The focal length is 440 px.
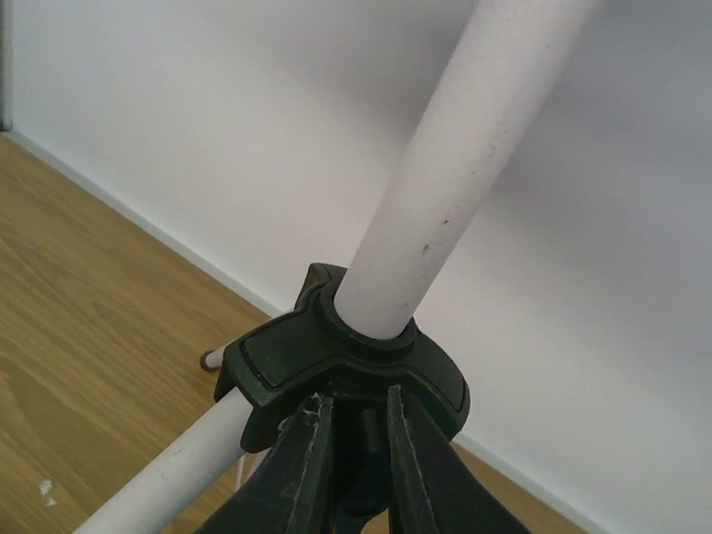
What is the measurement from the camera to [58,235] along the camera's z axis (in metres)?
0.466

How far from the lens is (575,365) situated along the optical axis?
40.9 cm

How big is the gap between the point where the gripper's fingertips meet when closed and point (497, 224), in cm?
33.4

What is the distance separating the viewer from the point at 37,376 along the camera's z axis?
333mm

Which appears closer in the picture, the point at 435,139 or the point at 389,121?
the point at 435,139

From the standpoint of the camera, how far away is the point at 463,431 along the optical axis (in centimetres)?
48.7

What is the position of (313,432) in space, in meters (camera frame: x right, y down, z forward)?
(-0.008, 0.029, 0.077)

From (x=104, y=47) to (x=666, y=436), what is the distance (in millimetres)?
728

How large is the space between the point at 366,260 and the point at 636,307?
368 millimetres

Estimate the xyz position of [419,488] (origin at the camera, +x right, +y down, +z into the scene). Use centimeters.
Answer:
(0.9, 3.2, 6.3)

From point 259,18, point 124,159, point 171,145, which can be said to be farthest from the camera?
point 124,159

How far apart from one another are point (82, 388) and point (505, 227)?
0.378 metres

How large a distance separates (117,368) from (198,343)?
7.7cm

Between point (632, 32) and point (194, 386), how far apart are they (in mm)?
446

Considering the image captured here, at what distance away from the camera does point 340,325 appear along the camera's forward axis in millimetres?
97

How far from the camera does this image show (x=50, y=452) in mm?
295

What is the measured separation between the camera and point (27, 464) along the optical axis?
0.284m

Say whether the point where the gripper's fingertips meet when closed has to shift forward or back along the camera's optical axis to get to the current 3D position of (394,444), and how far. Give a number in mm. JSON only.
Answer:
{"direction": "back", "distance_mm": 20}

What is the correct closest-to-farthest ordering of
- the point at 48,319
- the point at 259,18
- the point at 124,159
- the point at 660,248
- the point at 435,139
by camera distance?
1. the point at 435,139
2. the point at 660,248
3. the point at 48,319
4. the point at 259,18
5. the point at 124,159

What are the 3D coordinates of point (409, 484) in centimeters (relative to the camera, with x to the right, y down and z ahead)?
(0.8, 3.2, 6.5)

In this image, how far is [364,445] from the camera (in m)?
0.083

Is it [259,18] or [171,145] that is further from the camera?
[171,145]

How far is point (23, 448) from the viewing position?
0.951ft

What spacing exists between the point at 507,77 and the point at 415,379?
0.207 ft

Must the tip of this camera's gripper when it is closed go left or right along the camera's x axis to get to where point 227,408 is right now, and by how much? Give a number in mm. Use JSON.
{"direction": "left", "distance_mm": 28}

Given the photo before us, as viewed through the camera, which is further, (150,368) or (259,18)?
(259,18)

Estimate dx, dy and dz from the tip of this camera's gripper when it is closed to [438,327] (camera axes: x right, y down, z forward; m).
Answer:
(0.084, 0.028, 0.357)
